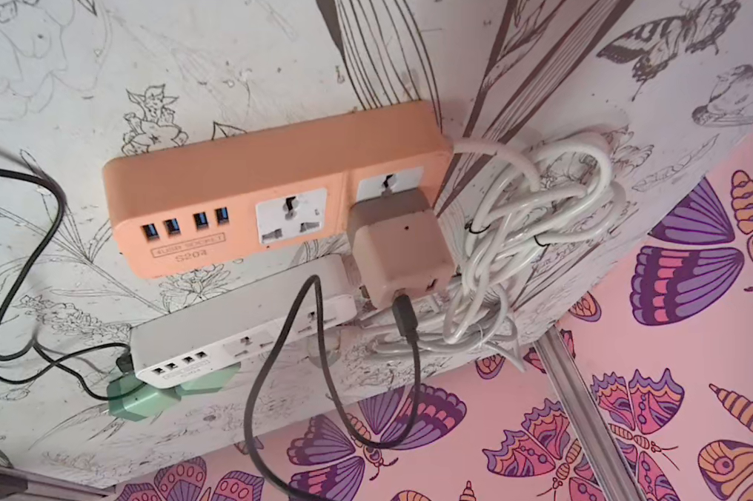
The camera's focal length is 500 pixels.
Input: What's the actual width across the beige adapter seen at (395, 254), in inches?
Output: The width of the beige adapter seen at (395, 254) is 1.8 inches.
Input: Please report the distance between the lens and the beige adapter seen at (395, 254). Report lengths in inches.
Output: Measured from the camera, the beige adapter seen at (395, 254) is 9.3 inches away.
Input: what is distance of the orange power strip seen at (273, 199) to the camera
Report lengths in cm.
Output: Looking through the camera, the orange power strip seen at (273, 199) is about 22.6 centimetres away.
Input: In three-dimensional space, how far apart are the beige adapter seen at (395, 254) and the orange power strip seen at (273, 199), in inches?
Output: The orange power strip seen at (273, 199) lies at a distance from the beige adapter seen at (395, 254) of about 2.4 inches.
